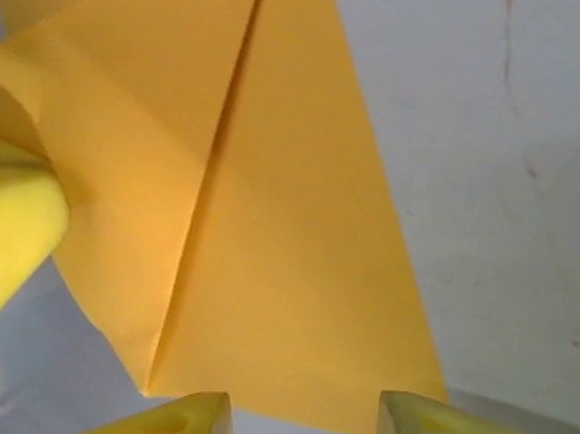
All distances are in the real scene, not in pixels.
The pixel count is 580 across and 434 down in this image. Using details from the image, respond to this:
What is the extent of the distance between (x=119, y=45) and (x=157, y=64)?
0.01 metres

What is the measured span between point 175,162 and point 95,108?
0.03 metres

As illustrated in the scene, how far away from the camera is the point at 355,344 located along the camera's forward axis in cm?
11.3

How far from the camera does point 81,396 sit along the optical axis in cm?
22.3

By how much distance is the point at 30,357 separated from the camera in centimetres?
24.9

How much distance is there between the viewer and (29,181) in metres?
0.13

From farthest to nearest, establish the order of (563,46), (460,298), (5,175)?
(5,175) > (460,298) > (563,46)

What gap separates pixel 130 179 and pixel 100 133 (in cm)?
1.3

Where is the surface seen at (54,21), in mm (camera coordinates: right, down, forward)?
(-55, -46, 144)

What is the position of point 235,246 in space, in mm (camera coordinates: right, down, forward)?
(-11, 6, 127)

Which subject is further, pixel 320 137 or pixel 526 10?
pixel 320 137

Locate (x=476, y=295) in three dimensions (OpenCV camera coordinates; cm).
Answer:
(2.7, 1.1, 9.1)

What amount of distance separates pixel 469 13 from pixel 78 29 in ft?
0.31

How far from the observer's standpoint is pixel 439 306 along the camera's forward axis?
0.10 m

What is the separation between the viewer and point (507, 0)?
7.3cm

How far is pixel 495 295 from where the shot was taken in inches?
3.50

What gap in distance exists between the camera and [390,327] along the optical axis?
0.10 metres

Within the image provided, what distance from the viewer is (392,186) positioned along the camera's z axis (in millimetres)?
94

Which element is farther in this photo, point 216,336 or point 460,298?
point 216,336

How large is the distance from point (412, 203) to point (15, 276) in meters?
0.08

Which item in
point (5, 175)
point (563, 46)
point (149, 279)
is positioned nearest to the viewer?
point (563, 46)

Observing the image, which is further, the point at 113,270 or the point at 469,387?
the point at 113,270
